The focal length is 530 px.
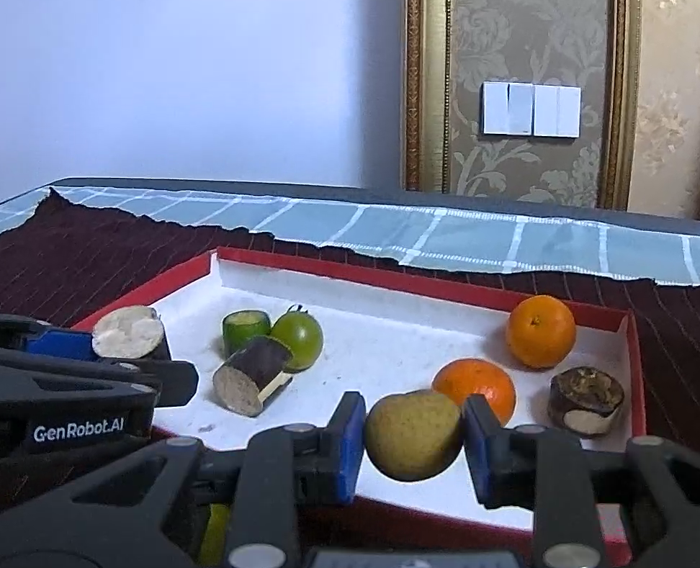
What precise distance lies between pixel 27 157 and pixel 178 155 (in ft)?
1.329

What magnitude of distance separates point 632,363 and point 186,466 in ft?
0.849

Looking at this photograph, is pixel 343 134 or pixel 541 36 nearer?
pixel 541 36

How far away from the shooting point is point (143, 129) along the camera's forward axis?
1015 mm

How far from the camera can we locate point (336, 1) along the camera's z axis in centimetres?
88.5

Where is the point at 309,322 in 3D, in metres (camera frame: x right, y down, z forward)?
(-0.024, 0.023, 0.320)

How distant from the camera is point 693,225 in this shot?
1.749ft

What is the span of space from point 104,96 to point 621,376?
108.0cm

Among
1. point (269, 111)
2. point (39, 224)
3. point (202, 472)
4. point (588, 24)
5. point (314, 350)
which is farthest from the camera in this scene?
point (269, 111)

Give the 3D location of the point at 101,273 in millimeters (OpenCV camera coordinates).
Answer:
(-243, -9, 483)

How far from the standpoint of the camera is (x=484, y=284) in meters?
0.421

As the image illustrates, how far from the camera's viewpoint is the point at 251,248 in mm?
524

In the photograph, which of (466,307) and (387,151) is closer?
(466,307)

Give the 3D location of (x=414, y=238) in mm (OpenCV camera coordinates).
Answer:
(64, -46, 536)

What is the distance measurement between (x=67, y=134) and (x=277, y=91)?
0.491 m

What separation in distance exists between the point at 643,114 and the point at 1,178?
55.88 inches

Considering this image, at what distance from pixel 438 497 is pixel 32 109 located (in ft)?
3.930

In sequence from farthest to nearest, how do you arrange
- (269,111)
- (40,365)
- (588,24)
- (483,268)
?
1. (269,111)
2. (588,24)
3. (483,268)
4. (40,365)

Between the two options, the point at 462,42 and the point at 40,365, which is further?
the point at 462,42

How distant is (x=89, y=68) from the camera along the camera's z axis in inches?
38.23

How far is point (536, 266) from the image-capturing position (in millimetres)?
466

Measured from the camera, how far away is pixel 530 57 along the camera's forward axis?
0.812m

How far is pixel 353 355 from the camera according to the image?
33.7cm
